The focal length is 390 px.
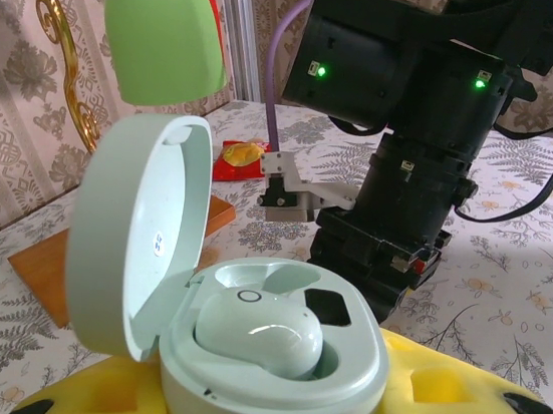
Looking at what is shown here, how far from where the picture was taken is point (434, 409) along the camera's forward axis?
0.186 feet

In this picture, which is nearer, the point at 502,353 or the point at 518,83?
the point at 518,83

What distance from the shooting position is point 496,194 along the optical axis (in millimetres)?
463

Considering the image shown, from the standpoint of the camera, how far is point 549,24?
175 mm

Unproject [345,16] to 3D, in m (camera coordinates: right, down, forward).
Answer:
(0.035, -0.098, 0.201)

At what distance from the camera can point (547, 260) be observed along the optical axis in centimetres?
36.6

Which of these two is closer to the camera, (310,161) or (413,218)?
(413,218)

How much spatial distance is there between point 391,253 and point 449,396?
15.4cm

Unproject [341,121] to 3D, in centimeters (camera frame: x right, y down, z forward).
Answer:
(4.0, -5.3, 24.2)

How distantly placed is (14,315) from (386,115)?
0.36 m

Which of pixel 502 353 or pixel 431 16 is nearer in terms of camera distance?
pixel 431 16

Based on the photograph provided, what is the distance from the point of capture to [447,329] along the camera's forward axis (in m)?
0.31

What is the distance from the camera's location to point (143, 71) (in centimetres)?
26.6

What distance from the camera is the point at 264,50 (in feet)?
2.67

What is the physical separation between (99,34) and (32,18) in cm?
9.4

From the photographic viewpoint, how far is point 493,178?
0.49 meters

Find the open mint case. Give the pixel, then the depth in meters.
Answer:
[276, 395], 0.051 meters

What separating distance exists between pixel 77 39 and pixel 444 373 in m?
0.60
